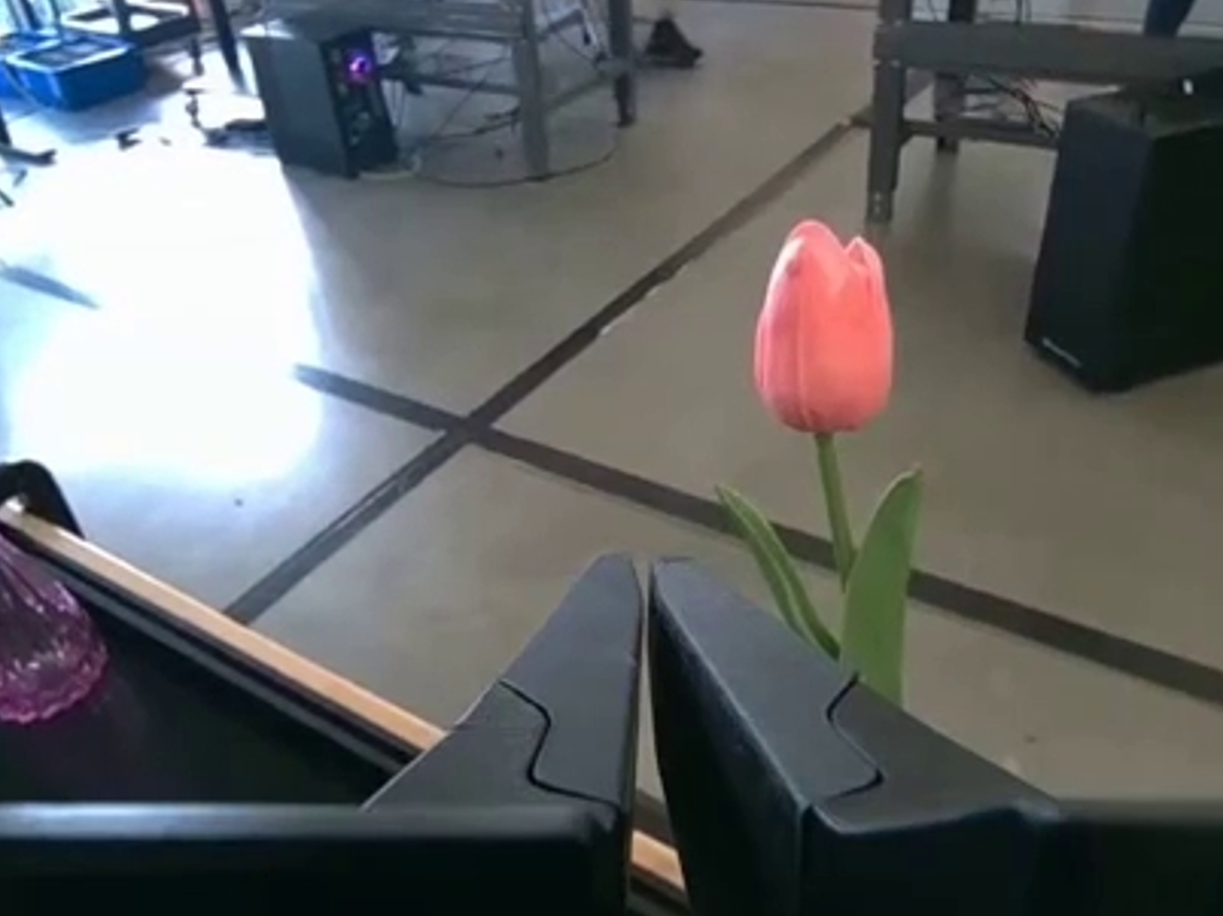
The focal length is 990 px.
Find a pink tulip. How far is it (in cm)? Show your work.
Pixel: (825, 339)
Edges: (824, 223), (824, 430)
Apparent size = 430 - 223 = 207 px
Physical size ≈ 4.8 cm
Depth = focal length × physical size / apparent size = 990 × 4.8 / 207 = 23.0 cm
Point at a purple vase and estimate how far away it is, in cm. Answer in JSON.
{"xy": [28, 634], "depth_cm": 54.2}
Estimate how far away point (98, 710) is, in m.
0.56
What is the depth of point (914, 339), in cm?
231.9
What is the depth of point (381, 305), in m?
2.73
